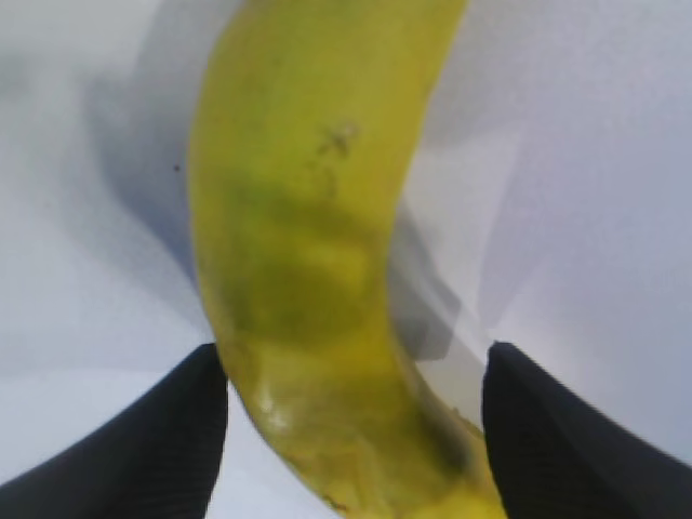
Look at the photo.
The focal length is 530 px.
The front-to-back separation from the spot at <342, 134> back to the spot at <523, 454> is two centimetres.
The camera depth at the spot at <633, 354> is fourteen centimetres.
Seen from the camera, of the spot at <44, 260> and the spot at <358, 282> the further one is the spot at <44, 260>.
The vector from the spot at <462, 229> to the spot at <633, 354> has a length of six centimetres.
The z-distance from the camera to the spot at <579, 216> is twelve centimetres.
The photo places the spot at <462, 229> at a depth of twelve centimetres.
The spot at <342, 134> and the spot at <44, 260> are eight centimetres apart.
